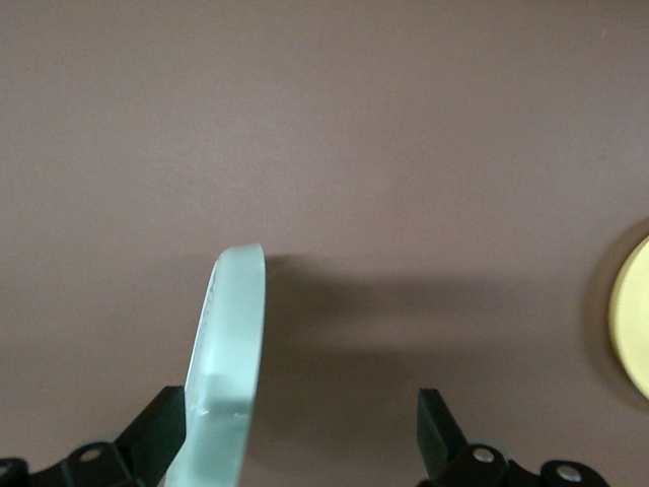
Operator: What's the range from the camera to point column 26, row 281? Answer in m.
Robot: approximately 0.316 metres
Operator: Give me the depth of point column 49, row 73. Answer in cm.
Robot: approximately 30.6 centimetres
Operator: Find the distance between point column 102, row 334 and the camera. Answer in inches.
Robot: approximately 12.6 inches
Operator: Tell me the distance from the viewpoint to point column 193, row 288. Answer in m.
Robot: approximately 0.320 metres
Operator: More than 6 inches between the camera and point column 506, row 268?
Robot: yes
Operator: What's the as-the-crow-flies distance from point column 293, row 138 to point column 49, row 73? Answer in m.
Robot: approximately 0.198 metres
